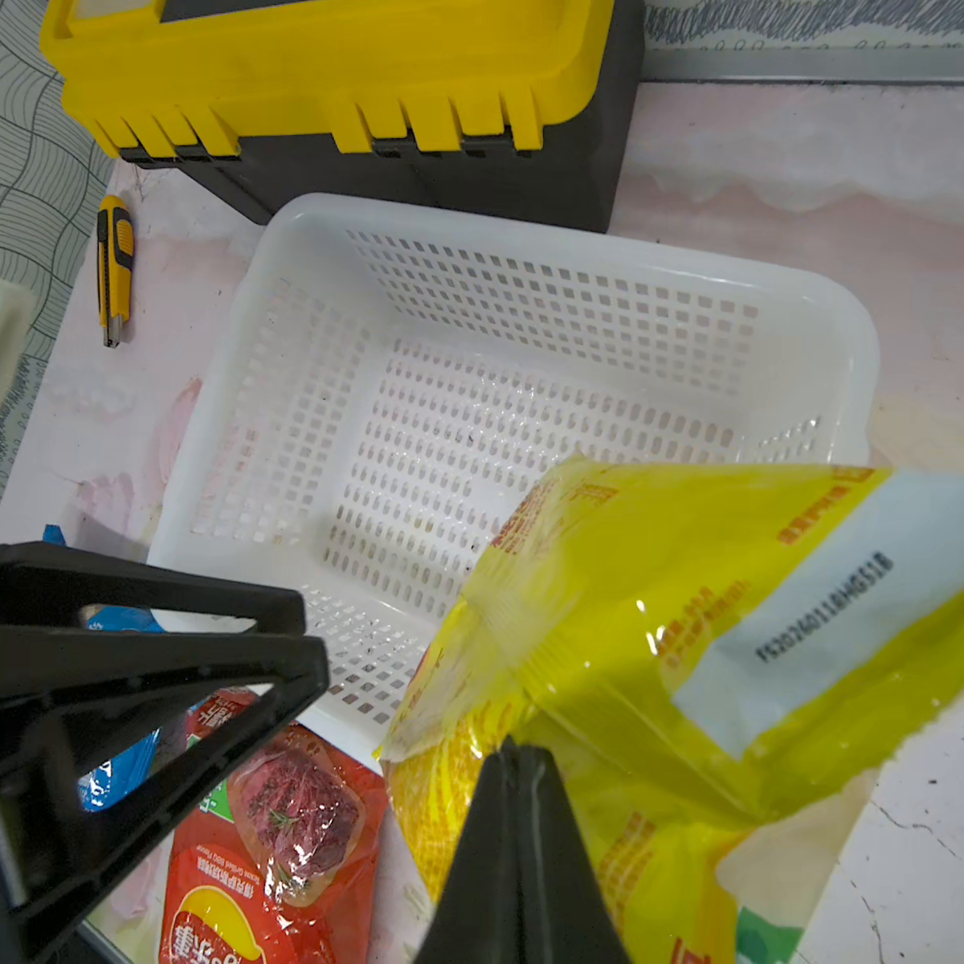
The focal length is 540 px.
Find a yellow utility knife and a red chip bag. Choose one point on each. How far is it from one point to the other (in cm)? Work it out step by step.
Yellow utility knife: pixel (114, 226), depth ≈ 53.8 cm
Red chip bag: pixel (270, 885), depth ≈ 30.6 cm
Offset across the image ≈ 51.8 cm
Depth offset = 53.8 − 30.6 = 23.2 cm
Distance = √(offset across the image² + depth offset²) = √(51.8² + 23.2²) = 56.8 cm
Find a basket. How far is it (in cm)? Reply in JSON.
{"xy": [441, 349], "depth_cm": 40.5}
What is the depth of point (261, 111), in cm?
30.1
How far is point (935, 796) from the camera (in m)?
0.27
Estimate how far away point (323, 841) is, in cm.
30.6
